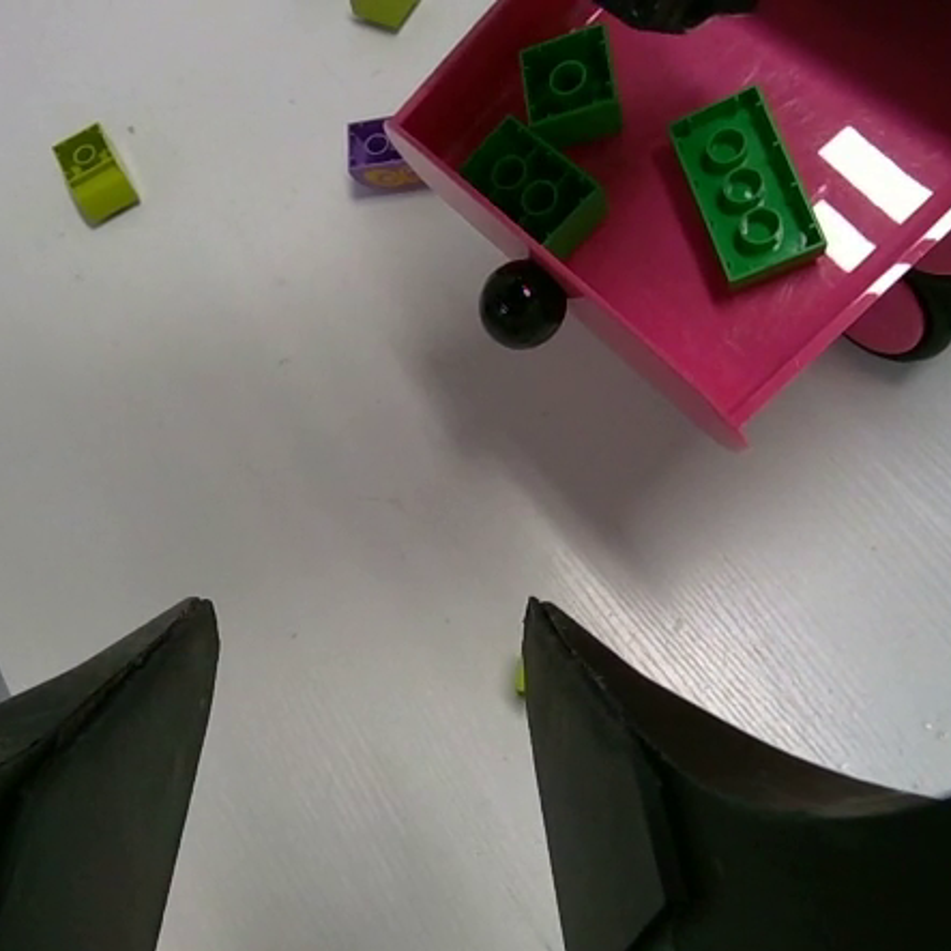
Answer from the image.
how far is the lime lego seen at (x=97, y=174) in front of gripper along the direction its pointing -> about 0.373 m
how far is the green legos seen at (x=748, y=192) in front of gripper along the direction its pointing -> about 0.182 m
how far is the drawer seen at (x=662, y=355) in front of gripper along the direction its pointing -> about 0.118 m
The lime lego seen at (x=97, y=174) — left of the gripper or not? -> yes
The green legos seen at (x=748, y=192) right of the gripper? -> yes
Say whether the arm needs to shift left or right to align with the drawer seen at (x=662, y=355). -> right
